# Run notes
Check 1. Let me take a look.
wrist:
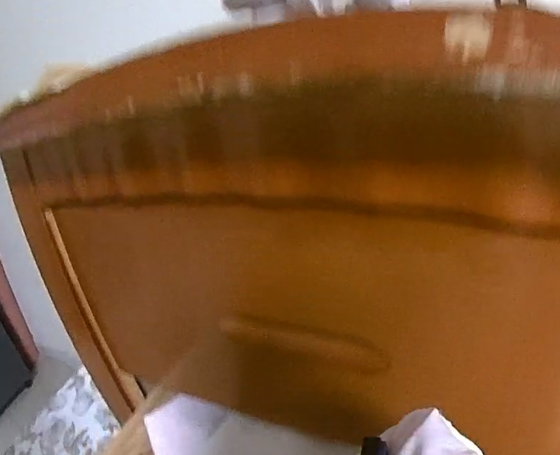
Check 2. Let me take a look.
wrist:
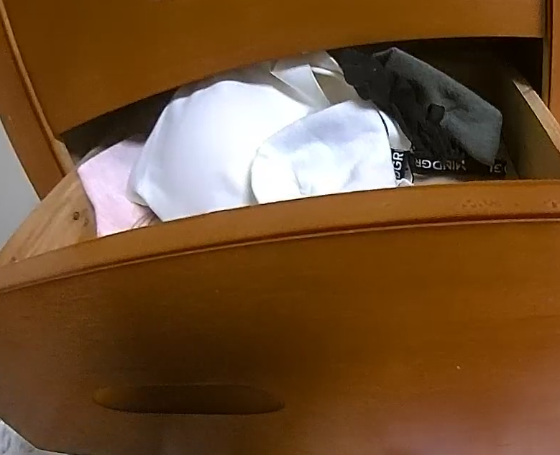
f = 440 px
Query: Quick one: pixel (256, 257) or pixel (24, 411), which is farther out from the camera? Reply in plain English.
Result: From the camera's viewpoint, the farther of pixel (24, 411) and pixel (256, 257) is pixel (24, 411).
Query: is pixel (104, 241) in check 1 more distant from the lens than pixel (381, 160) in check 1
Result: Yes.
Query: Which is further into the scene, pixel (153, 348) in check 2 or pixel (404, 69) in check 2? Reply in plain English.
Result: Between pixel (153, 348) in check 2 and pixel (404, 69) in check 2, the greater distance from the camera belongs to pixel (404, 69) in check 2.
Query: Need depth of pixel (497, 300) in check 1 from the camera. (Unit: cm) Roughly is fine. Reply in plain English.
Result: The image puts pixel (497, 300) in check 1 at a depth of 15 cm.
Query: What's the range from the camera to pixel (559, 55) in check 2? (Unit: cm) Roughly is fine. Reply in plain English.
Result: The camera is separated from pixel (559, 55) in check 2 by 22 cm.
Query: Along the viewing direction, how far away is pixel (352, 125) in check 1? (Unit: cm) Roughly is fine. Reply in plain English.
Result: From where the picture was taken, pixel (352, 125) in check 1 is about 15 cm away.
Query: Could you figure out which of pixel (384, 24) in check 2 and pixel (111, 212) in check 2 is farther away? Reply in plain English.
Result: Comparing pixel (384, 24) in check 2 with pixel (111, 212) in check 2, the object at greater depth is pixel (111, 212) in check 2.
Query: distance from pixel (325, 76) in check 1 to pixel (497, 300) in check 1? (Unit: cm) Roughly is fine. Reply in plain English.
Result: Measured point to point, pixel (325, 76) in check 1 and pixel (497, 300) in check 1 are 10 cm apart.
